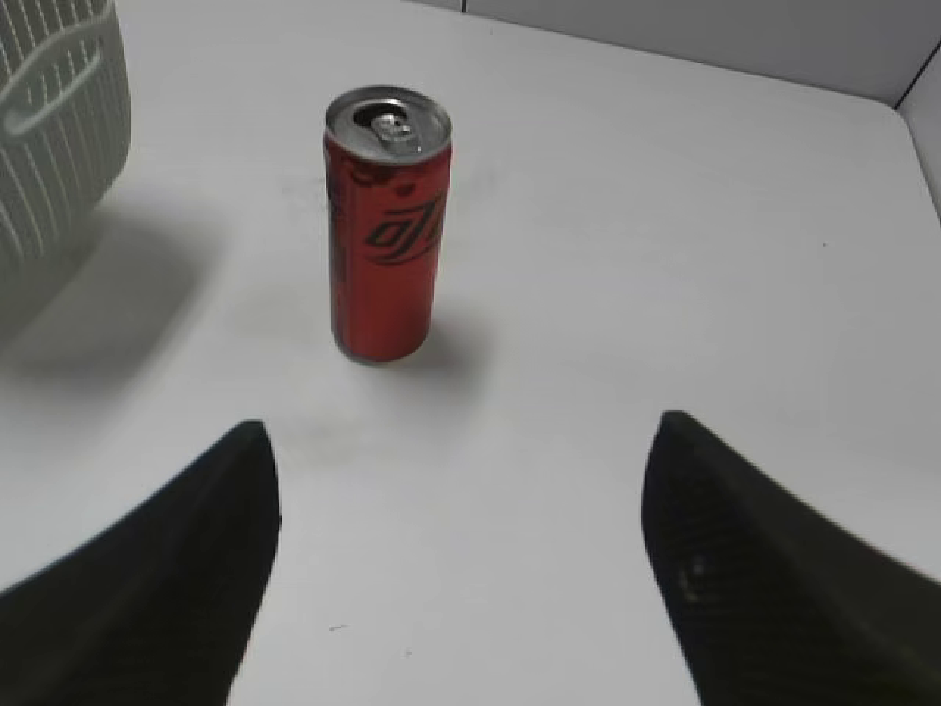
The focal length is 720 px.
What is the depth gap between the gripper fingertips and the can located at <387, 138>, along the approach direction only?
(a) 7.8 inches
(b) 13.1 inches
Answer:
a
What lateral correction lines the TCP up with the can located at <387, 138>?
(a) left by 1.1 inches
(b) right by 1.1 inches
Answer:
a
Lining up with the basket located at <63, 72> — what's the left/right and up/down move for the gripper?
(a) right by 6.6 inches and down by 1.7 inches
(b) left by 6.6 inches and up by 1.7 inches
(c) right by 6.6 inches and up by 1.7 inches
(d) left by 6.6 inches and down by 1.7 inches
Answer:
b
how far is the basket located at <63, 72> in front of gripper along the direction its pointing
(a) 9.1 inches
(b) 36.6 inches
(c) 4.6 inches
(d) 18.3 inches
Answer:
a
